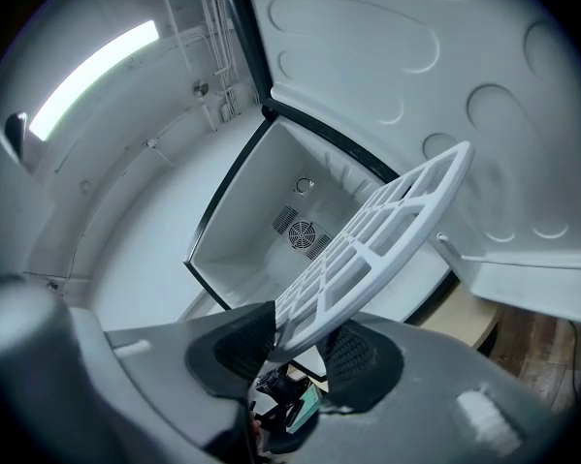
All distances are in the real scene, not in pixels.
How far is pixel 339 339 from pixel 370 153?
17.9 centimetres

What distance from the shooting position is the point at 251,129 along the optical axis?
165.3cm

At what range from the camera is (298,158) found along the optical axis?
36.2 centimetres

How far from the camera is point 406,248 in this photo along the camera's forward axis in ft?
0.191

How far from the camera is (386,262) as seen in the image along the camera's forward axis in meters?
0.062

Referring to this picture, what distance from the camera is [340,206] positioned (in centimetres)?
40.7

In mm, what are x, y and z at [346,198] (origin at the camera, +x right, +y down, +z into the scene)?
(160, -98, 396)

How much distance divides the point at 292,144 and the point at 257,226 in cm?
26.9

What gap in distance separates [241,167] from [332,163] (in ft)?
0.553

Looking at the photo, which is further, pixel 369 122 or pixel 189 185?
pixel 189 185

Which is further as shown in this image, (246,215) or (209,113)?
(209,113)

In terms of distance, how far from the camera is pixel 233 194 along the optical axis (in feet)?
0.917

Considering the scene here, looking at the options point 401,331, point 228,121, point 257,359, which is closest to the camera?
point 401,331

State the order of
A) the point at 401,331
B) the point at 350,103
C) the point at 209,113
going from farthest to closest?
the point at 209,113, the point at 350,103, the point at 401,331

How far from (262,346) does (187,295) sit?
154.0 centimetres

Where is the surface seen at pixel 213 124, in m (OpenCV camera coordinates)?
(-1.010, -1.412, 1.564)

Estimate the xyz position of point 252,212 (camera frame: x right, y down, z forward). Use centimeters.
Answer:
(-10.2, -5.2, 38.8)

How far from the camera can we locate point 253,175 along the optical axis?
0.288 meters

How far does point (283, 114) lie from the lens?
0.199 meters

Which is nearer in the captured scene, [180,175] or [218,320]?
[218,320]

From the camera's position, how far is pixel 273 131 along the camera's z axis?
237 mm

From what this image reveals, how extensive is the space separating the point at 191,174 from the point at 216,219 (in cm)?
169.1

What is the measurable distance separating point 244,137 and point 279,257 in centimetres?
179.2
